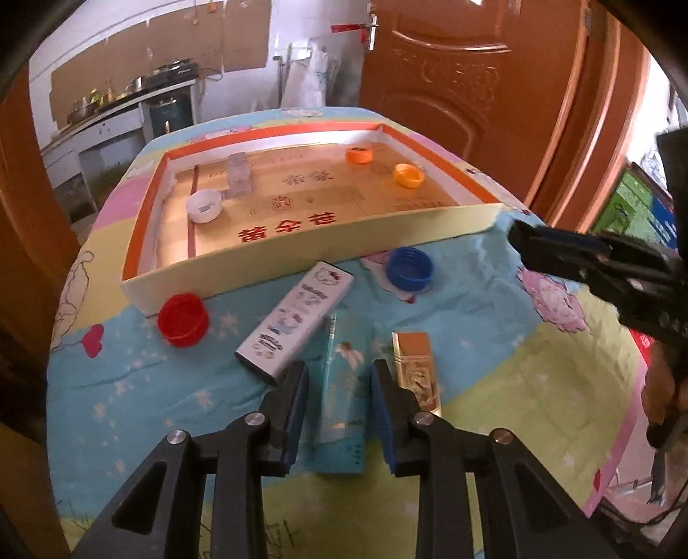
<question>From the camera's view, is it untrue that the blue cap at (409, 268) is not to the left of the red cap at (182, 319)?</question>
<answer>no</answer>
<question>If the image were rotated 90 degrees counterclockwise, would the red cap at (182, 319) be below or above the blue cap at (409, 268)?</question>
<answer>below</answer>
